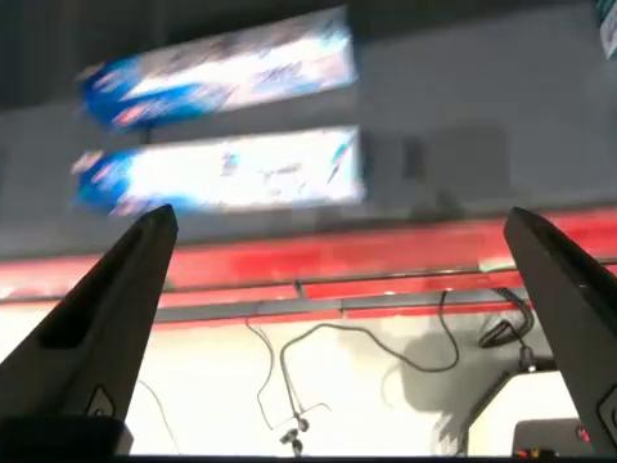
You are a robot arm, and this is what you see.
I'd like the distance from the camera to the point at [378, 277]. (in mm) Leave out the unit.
317
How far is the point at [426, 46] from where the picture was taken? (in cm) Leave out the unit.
30.6
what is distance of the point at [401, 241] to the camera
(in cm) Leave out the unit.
28.2
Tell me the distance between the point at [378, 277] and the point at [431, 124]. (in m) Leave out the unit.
0.116
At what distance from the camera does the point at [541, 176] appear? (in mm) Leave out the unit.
265
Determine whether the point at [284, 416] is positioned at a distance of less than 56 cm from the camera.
no
